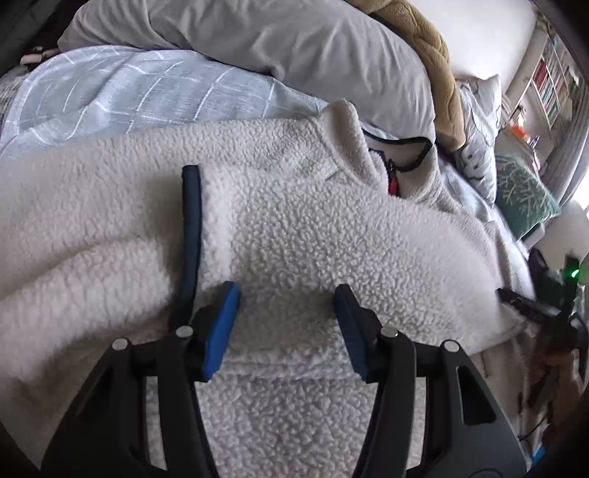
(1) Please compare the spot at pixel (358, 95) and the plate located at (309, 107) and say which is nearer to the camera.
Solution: not in the image
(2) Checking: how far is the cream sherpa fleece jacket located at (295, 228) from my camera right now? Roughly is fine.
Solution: 134 millimeters
